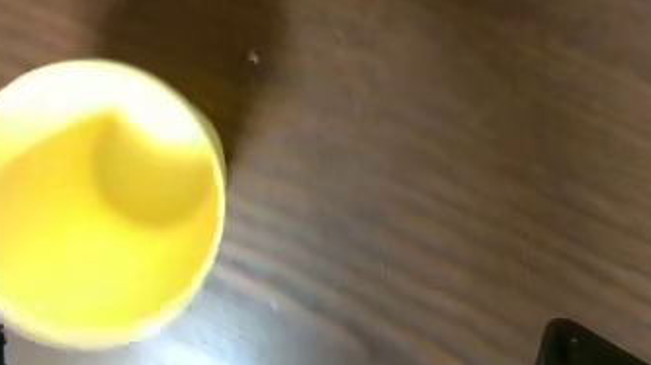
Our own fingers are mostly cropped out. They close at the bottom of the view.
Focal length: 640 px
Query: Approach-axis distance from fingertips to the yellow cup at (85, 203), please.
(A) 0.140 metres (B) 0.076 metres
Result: (A)
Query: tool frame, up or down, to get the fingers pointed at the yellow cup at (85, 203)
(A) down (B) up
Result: (A)
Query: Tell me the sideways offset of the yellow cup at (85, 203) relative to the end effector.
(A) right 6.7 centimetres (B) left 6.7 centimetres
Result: (B)
